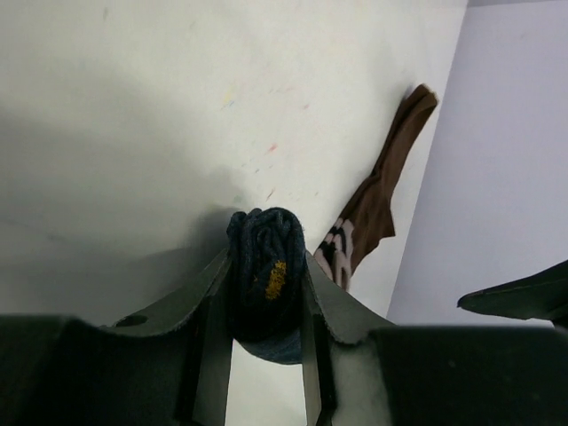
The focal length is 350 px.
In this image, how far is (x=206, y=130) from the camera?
14.9 centimetres

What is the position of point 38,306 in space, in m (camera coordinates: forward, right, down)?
(0.106, -0.075, 0.028)

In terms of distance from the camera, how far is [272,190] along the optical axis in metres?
0.20

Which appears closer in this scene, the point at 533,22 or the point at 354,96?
the point at 354,96

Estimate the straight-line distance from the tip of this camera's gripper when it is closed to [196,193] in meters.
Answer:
0.04

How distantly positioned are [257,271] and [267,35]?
0.12m

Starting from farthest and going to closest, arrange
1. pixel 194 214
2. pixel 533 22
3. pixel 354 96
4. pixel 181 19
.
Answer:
pixel 533 22 → pixel 354 96 → pixel 194 214 → pixel 181 19

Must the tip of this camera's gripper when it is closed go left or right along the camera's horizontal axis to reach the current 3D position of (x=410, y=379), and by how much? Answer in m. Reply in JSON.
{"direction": "right", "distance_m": 0.017}

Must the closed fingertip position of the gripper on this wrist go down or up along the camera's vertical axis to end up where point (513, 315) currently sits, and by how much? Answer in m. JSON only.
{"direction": "down", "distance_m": 0.049}

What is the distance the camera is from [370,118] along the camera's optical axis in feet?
1.05

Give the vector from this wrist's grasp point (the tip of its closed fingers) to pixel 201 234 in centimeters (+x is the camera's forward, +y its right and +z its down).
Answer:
(1.2, -3.2, -0.9)

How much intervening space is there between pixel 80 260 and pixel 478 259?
645mm

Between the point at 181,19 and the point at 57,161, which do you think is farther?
the point at 181,19

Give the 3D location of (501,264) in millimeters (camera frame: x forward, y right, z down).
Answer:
(590, 376, 84)

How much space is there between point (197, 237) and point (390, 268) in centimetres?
46.7

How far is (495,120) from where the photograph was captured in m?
0.62

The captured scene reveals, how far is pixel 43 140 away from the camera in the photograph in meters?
0.10

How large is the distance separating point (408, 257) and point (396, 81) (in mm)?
392

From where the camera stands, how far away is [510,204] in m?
0.59

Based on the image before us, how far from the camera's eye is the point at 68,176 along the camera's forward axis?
0.343 ft

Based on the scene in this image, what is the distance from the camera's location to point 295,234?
5.23 inches

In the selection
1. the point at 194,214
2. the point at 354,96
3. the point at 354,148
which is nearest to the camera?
the point at 194,214

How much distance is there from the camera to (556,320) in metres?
0.23

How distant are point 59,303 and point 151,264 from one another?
3.5cm

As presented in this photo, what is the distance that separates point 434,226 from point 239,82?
22.80 inches

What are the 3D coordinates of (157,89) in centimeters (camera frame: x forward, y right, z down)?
(12.4, -4.5, -4.5)
